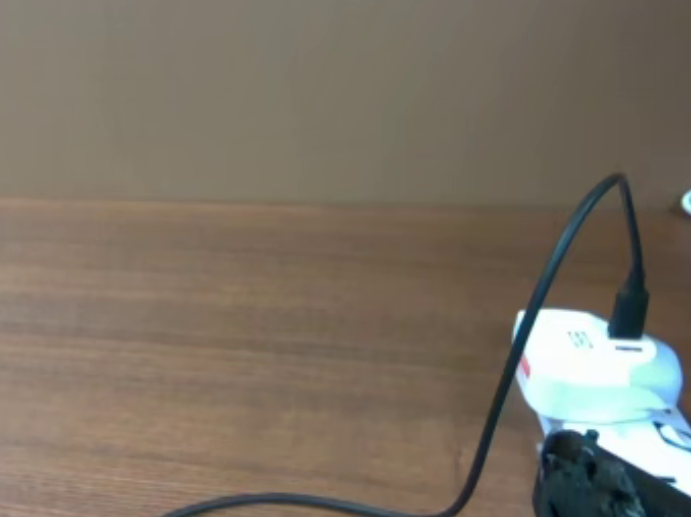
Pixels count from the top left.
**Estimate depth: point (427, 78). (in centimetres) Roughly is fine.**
I'd estimate 59 cm.

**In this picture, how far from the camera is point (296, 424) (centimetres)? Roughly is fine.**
Somewhere near 37 cm.

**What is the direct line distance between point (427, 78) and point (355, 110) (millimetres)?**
Around 67 mm.

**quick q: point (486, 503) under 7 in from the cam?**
No

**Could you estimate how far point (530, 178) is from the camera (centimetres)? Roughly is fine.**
Estimated at 64 cm.

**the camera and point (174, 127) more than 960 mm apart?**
No

